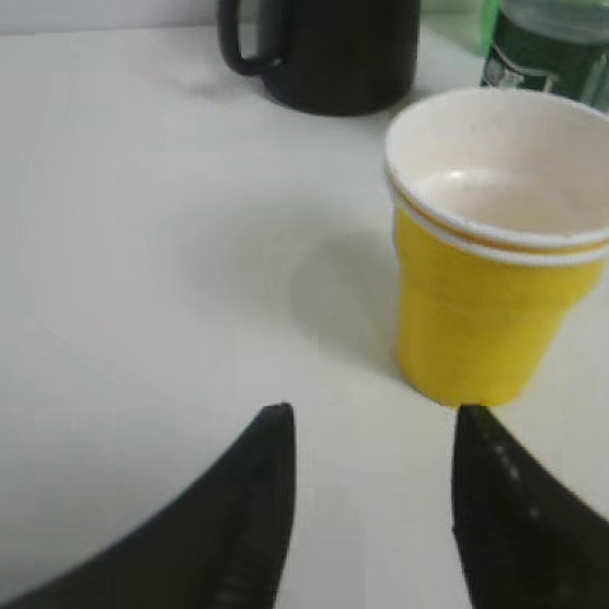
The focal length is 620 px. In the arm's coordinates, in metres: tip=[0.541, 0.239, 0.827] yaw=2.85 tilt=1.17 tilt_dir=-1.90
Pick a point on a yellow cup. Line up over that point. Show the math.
Yellow cup: at (490, 291)
Where the gripper would land: (347, 584)
Gap right in the picture ≈ 0.029 m
Gap up in the picture ≈ 0.048 m
Picture right, in the arm's axes = (cos(yaw), sin(yaw)) = (cos(2.85), sin(2.85)) = (-0.958, 0.287)
Picture up, in the arm's axes = (-sin(yaw), cos(yaw)) = (-0.287, -0.958)
Move = gap right × picture right + gap up × picture up = 0.029 × (-0.958, 0.287) + 0.048 × (-0.287, -0.958) = (-0.042, -0.038) m
New position = tip + move = (0.541, 0.239) + (-0.042, -0.038) = (0.499, 0.201) m
Distance to move = √((-0.042)² + (-0.038)²) = 0.057 m
Lined up before moving (within 0.02 m)? 0.057 ≥ 0.02, so no
